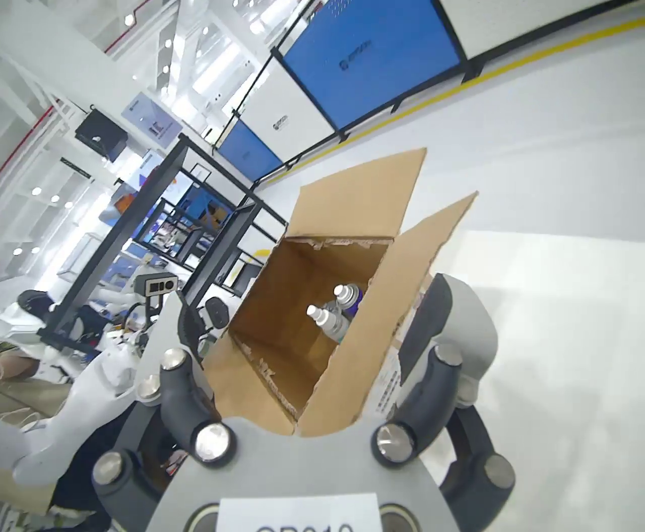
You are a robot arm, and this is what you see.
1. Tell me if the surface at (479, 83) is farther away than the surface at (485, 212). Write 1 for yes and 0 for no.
1
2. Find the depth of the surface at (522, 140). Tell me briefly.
It's about 113.9 centimeters away.
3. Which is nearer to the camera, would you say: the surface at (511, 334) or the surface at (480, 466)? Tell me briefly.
The surface at (480, 466), I think.
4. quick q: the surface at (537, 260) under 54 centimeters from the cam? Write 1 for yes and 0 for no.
1
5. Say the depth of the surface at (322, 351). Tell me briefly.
Roughly 49.3 centimeters from the viewpoint.
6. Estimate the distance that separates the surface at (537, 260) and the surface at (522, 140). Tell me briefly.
Just about 131.3 centimeters.
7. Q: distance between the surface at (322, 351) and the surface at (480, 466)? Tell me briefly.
Estimated: 44.3 centimeters.
